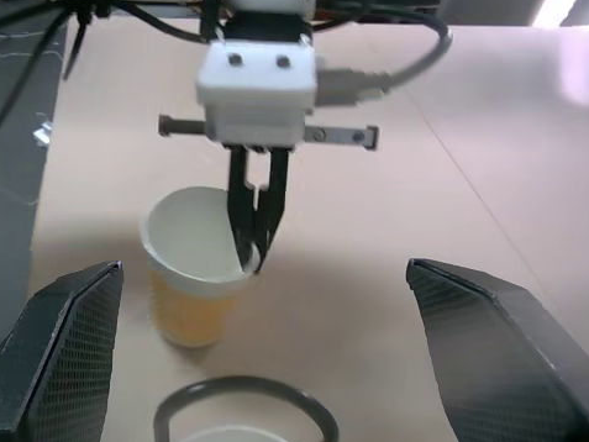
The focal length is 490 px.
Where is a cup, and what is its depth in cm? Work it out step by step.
Pixel: (199, 279)
Edge pixels: (150, 273), (259, 258)
Size in the image = √((259 - 150)² + (273 - 258)²) = 110 px
Real size ≈ 6.1 cm
Distance from the camera = focal length · real size / size in the image = 490 · 6.1 / 110 = 27.2 cm
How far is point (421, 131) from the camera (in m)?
0.513
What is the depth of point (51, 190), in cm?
41.6
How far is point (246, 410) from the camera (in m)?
0.290
